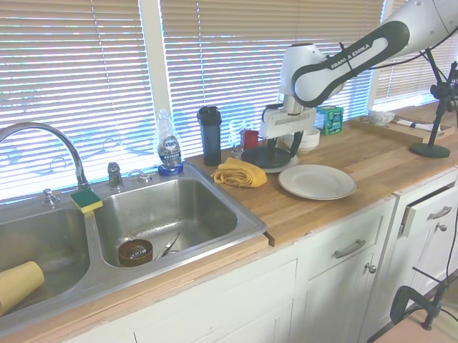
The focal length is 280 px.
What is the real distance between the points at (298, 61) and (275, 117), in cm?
15.8
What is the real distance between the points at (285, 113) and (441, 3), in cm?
40.4
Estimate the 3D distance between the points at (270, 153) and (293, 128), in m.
0.104
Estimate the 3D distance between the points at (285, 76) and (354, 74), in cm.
20.5
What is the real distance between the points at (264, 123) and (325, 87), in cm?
21.5
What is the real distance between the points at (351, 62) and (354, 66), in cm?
1.2
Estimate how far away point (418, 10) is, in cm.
53.7
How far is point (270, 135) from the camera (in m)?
0.830
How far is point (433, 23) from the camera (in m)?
0.533
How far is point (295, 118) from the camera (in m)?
0.857
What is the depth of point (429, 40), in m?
0.555
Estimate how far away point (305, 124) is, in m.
0.889
